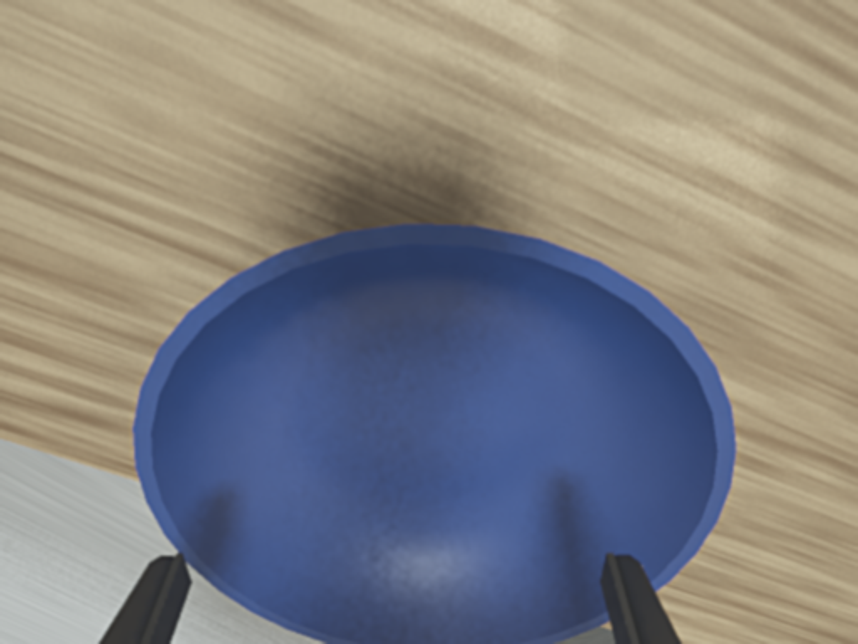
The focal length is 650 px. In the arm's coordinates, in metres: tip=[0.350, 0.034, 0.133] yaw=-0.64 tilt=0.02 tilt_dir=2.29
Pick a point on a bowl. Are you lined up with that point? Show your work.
Bowl: pixel (431, 436)
Spot straight below the gripper: (407, 411)
Offset right in the image ≈ 0.005 m
Offset up in the image ≈ -0.006 m
Image right, in the arm's axes = (cos(yaw), sin(yaw)) = (cos(-0.64), sin(-0.64)) = (0.802, -0.597)
Image up, in the arm's axes = (-sin(yaw), cos(yaw)) = (0.597, 0.802)
Move = offset right × image right + offset up × image up = 0.005 × (0.802, -0.597) + (-0.006) × (0.597, 0.802) = (0.000, -0.008) m
Goal = tip + move = (0.350, 0.034) + (0.000, -0.008) = (0.350, 0.026) m
Distance to move = √(0.000² + (-0.008)²) = 0.008 m
Lined up (within 0.02 m)? 0.008 < 0.02, so yes
